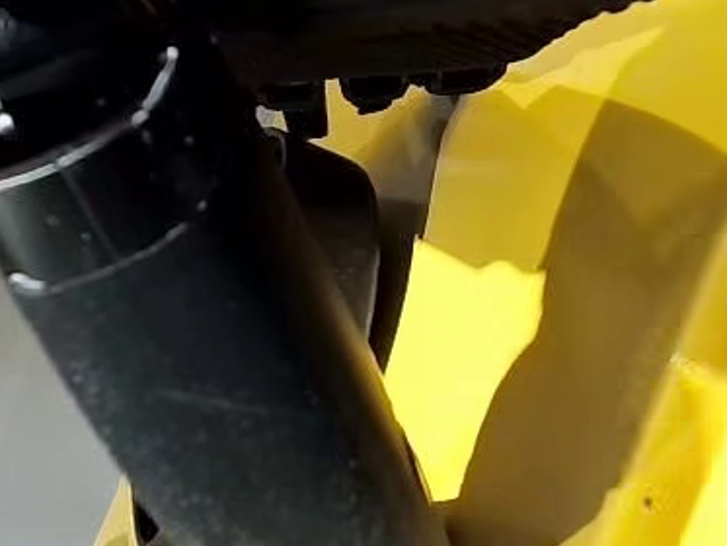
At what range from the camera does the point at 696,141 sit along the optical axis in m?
0.103

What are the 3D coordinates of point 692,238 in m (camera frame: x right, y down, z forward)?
(0.052, -0.006, 0.099)

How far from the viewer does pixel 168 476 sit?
0.060 meters

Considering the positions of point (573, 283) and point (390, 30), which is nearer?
point (390, 30)

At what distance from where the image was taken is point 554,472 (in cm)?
10.8

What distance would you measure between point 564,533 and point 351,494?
0.178ft

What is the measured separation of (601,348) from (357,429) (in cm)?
6.1

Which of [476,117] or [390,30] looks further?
[476,117]

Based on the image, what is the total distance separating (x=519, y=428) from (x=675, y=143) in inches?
2.30

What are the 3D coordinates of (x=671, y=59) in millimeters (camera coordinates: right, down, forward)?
(57, -40, 112)

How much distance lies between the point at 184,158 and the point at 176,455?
1.19 inches

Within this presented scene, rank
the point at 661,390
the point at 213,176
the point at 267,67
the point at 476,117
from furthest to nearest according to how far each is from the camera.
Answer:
the point at 476,117
the point at 661,390
the point at 267,67
the point at 213,176

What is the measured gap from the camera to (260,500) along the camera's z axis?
6.2cm

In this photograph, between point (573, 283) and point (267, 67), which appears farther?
point (573, 283)

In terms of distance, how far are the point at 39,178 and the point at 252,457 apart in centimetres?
3.3

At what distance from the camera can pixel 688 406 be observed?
0.094 metres

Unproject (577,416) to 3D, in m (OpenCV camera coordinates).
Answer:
(0.036, 0.024, 0.107)

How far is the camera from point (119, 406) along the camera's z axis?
2.17 inches

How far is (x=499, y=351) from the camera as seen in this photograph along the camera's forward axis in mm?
126

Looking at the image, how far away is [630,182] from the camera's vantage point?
0.111m

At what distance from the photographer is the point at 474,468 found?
12.3 cm

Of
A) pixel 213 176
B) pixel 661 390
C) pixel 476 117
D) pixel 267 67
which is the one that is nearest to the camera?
pixel 213 176
